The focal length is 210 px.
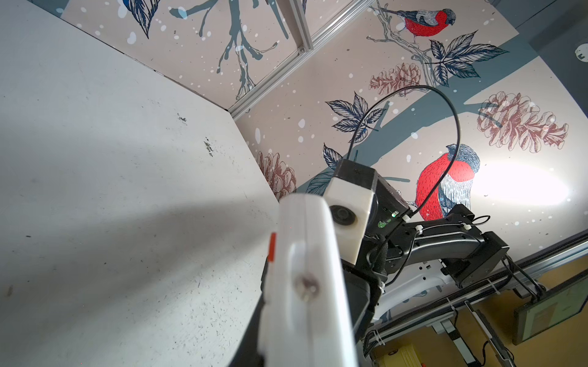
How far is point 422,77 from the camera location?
2.361ft

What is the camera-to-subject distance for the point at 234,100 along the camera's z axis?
35.02 inches

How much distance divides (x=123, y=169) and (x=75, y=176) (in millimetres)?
64

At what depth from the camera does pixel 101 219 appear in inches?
10.06

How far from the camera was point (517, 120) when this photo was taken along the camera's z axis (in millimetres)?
641

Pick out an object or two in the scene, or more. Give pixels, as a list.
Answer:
- remote (305, 280)

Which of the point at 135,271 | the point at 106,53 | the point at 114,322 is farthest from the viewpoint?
the point at 106,53

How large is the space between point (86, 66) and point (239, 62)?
461 millimetres

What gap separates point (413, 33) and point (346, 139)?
412 mm

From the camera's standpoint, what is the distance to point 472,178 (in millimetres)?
680

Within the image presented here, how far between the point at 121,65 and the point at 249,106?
510 mm

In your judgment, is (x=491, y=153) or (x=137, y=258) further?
(x=491, y=153)

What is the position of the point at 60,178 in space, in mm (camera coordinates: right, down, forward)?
(-272, -1, 241)

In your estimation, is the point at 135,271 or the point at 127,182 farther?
the point at 127,182

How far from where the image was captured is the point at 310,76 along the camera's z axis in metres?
0.845

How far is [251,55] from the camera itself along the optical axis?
74.1 centimetres

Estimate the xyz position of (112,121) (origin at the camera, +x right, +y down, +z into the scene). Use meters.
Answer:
(-0.304, -0.091, 0.348)

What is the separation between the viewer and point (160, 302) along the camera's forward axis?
26.3 centimetres
